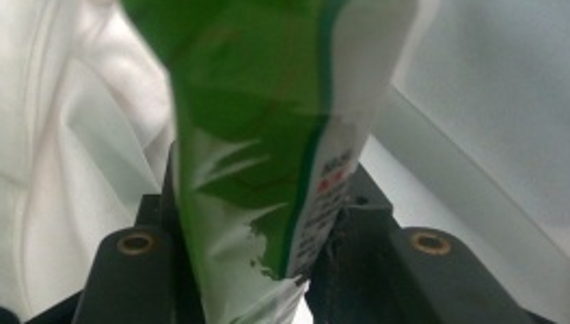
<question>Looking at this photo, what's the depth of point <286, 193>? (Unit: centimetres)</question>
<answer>The distance from the camera to point <286, 193> is 6.6 cm.</answer>
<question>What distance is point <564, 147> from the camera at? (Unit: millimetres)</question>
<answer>The z-distance from the camera to point <564, 147> is 185 mm.</answer>
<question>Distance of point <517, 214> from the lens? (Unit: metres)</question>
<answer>Relative to the camera, point <517, 214> sits at a depth of 0.202 m.</answer>
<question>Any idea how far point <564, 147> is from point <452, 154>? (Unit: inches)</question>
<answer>The actual distance between point <564, 147> and point <452, 154> is close to 1.9 in.</answer>
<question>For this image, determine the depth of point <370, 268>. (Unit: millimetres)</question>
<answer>The distance from the camera to point <370, 268> is 84 mm.</answer>
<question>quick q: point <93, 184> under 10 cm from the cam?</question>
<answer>No.</answer>
